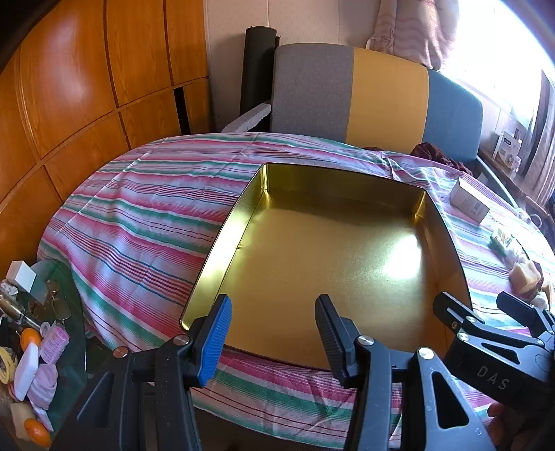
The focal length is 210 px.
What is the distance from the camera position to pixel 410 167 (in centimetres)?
43.7

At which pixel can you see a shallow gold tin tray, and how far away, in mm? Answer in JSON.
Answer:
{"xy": [222, 239], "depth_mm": 225}

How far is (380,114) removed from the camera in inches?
29.62

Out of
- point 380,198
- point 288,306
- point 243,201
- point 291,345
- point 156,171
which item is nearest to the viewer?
point 291,345

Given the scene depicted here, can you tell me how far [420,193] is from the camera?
27.7 centimetres

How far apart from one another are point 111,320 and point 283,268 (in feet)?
0.759

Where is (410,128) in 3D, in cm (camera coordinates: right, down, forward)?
(63.8, -52.8, 73.4)

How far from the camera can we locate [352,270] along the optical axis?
0.798ft

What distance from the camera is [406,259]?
247mm

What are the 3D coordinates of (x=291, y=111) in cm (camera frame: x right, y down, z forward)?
(8.7, -62.3, 88.2)

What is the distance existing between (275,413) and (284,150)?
47.7 centimetres

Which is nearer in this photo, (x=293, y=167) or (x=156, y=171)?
(x=293, y=167)

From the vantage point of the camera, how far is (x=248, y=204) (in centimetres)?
28.9

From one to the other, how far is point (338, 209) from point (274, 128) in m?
0.826

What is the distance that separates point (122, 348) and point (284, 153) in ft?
1.512

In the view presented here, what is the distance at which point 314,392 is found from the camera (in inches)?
6.07

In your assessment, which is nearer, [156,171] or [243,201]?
[243,201]

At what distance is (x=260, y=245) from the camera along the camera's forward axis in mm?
273

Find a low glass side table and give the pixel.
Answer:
(71, 341)
